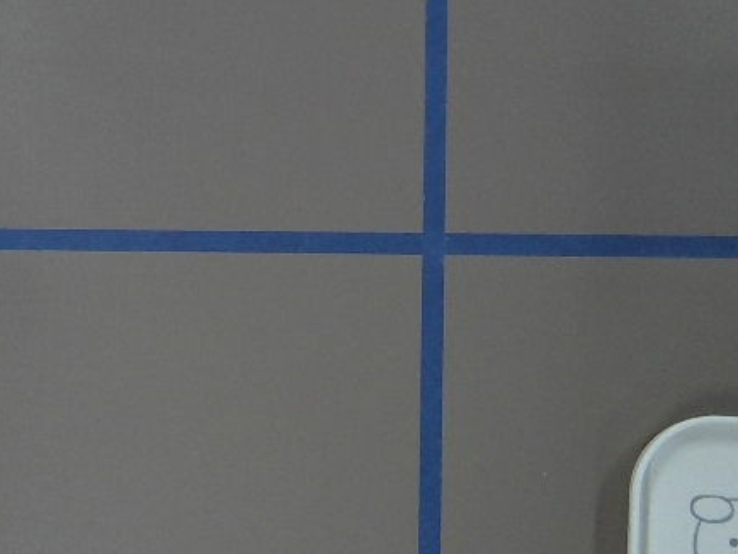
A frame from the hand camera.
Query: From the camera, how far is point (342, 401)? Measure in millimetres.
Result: Approx. 355 millimetres.
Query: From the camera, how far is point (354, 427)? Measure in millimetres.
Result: Approx. 354 millimetres.
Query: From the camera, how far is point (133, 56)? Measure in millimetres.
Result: Approx. 367 millimetres.
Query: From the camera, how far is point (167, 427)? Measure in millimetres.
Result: Approx. 352 millimetres.
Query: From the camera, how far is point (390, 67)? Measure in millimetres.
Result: Approx. 369 millimetres.
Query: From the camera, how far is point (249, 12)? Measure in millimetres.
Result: Approx. 370 millimetres.
